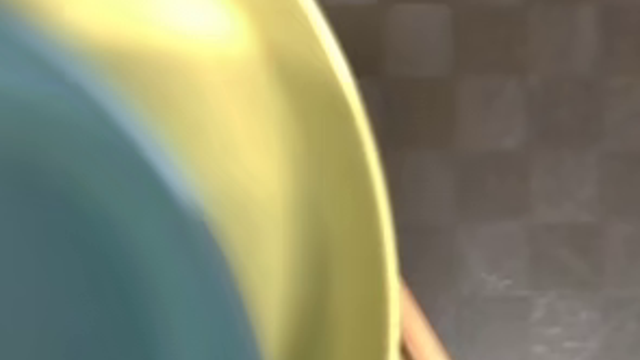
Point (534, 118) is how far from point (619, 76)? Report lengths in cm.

1.6

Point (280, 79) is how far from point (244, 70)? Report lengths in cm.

0.7

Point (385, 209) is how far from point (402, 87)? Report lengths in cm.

3.2

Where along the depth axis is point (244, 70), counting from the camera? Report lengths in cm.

11.1

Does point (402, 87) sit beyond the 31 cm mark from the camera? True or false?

False

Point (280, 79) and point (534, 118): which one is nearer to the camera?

point (280, 79)

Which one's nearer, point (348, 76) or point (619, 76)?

point (348, 76)

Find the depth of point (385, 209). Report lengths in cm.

10.3

